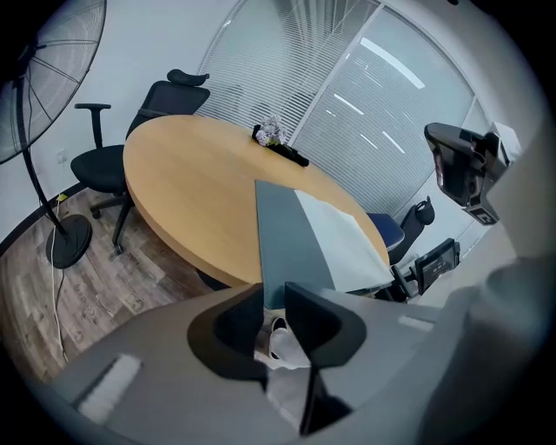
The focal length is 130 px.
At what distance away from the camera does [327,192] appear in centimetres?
45.0

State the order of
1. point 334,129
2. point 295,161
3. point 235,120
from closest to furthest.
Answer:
point 295,161 → point 334,129 → point 235,120

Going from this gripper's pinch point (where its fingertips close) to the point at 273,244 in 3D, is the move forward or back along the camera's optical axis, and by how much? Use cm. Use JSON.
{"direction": "forward", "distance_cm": 2.9}

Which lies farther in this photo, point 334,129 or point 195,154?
point 334,129

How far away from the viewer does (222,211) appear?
140 millimetres

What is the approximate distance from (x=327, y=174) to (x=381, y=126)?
1.806ft

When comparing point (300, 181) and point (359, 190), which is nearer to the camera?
point (300, 181)

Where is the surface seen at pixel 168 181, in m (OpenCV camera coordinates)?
(-0.123, -0.044, 0.128)

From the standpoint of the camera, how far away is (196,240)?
0.099 metres

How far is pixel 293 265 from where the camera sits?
129mm

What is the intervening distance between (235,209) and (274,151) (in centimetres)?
49.2

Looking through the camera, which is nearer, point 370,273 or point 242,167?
point 370,273

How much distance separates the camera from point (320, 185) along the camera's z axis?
0.471 metres

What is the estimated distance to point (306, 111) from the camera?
753 mm

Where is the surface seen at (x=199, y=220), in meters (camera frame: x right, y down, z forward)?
(-0.070, 0.002, 0.115)

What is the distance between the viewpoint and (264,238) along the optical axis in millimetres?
143

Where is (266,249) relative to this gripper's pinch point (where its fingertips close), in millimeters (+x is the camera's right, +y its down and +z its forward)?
(-15, -20, 25)

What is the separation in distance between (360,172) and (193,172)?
3.593ft

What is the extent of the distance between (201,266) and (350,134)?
1.103 m

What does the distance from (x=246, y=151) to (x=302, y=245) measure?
0.325 m

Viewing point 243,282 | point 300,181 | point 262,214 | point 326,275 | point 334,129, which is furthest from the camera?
point 334,129

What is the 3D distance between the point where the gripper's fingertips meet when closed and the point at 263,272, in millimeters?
20

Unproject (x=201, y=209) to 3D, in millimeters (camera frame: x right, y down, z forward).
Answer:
(-75, -9, 126)

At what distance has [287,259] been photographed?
131mm

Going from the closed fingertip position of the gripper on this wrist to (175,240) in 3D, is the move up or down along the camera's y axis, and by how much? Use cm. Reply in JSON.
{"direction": "up", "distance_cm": 3.6}

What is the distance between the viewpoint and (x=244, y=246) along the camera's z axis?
0.120 m

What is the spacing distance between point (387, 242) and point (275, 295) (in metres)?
0.858
